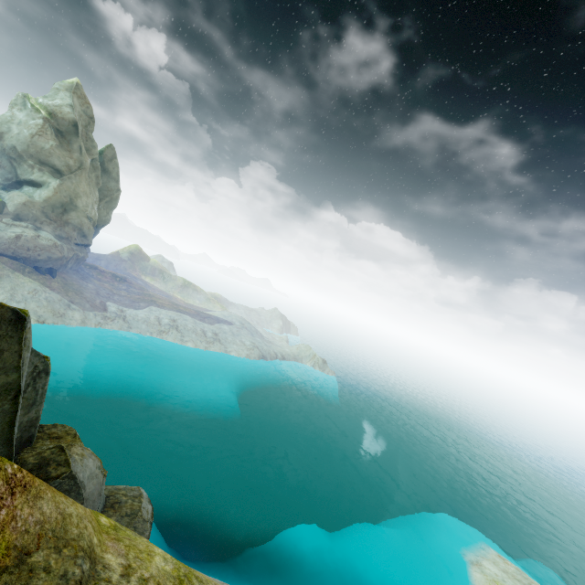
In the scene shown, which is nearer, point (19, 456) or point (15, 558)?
point (15, 558)

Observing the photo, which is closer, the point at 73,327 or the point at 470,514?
the point at 73,327

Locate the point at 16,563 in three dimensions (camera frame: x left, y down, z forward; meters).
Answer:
(4.39, 4.32, 4.66)

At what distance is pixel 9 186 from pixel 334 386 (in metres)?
63.8

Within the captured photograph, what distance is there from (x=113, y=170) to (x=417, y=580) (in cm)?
7323

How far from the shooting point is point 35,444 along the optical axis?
428 inches

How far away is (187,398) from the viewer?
36.0 meters

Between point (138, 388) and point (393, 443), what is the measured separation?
55.9 meters

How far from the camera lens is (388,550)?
68.9ft

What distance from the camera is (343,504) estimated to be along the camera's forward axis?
38125mm

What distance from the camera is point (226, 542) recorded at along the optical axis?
27.5 meters

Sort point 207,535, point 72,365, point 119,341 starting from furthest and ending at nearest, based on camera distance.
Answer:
point 119,341, point 72,365, point 207,535

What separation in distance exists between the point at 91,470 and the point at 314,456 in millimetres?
42651

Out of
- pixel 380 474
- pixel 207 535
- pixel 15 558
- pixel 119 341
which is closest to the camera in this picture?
pixel 15 558

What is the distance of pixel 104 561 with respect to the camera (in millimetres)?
5992

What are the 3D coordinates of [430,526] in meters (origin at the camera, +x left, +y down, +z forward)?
(-12.14, 20.55, 25.64)

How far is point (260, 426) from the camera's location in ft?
160

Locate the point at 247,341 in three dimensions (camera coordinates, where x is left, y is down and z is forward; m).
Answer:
(8.69, 9.39, 56.19)

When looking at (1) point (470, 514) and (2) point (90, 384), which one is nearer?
(2) point (90, 384)

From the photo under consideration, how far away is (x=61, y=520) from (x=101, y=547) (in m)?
1.35

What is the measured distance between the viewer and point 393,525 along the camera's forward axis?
2572 centimetres

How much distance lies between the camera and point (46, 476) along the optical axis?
9.31m

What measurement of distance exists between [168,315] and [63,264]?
16.0 m
